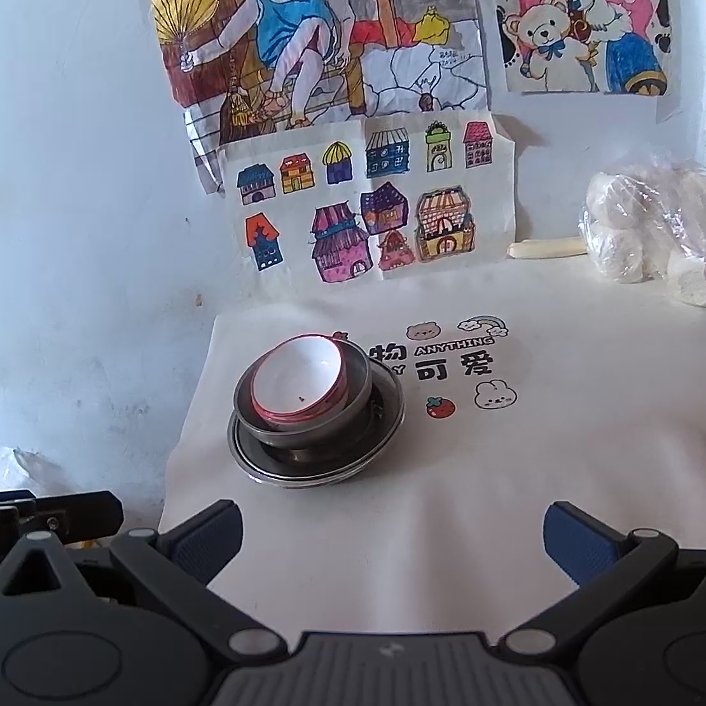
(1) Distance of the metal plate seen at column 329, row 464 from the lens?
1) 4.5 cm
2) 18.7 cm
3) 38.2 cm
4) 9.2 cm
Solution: 3
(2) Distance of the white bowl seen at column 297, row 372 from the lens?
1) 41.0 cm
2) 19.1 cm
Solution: 1
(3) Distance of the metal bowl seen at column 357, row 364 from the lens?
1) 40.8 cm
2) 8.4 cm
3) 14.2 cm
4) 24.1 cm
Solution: 1
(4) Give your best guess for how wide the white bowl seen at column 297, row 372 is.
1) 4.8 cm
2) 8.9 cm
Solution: 2
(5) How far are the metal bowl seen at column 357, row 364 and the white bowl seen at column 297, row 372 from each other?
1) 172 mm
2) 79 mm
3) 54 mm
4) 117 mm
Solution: 3
